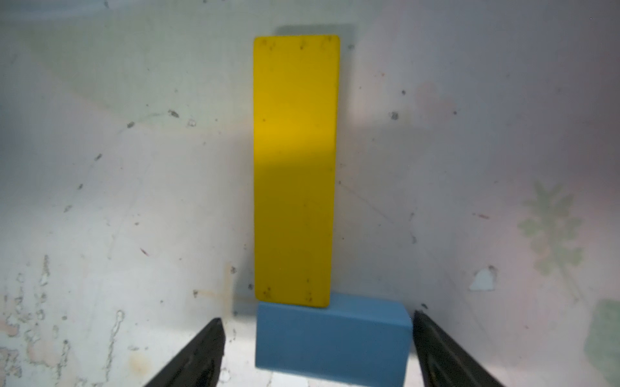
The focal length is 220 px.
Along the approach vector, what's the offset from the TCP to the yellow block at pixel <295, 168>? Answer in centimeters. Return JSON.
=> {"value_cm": 1}
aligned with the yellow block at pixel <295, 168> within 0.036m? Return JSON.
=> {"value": false}
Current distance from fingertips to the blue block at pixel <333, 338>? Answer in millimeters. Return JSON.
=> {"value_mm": 14}
